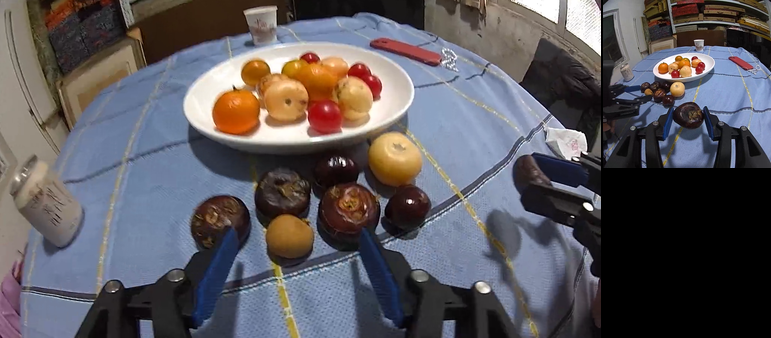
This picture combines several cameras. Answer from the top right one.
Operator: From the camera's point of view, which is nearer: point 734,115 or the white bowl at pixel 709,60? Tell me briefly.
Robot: Point 734,115.
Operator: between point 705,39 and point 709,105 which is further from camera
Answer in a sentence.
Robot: Point 705,39 is further away.
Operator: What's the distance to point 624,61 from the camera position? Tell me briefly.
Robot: Estimated at 106.5 cm.
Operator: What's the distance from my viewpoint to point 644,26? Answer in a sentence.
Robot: I'd say 119.6 cm.
